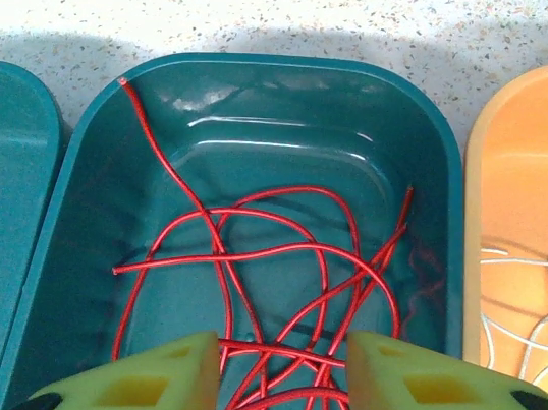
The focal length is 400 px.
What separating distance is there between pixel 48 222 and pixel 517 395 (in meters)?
0.168

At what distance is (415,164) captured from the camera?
0.183 m

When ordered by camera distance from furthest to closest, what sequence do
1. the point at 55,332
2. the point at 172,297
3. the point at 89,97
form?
the point at 89,97 > the point at 172,297 > the point at 55,332

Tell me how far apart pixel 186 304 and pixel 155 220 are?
1.97 inches

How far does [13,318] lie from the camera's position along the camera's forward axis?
0.154 meters

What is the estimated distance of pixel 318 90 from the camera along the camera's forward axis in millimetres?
184

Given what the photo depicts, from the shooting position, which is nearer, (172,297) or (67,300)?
(67,300)

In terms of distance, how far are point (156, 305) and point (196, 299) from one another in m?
0.022

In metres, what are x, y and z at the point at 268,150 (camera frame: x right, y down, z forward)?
(-0.003, -0.031, 0.227)

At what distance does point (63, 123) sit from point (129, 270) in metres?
0.079

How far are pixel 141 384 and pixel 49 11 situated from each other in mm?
305

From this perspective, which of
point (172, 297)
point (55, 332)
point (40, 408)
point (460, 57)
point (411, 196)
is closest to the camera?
point (40, 408)

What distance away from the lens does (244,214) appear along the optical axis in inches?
8.36

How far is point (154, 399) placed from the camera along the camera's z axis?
0.236ft

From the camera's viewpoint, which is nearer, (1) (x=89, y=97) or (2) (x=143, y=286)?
(2) (x=143, y=286)

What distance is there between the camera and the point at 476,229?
145 millimetres

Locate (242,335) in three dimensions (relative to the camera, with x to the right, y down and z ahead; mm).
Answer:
(-16, 66, 203)

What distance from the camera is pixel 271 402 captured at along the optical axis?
180mm

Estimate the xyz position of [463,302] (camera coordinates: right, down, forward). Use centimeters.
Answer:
(6.6, 3.4, 13.8)

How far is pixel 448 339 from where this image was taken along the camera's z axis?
13.6cm

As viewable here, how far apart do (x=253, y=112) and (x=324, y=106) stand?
0.038 m

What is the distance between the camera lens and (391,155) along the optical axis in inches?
7.87
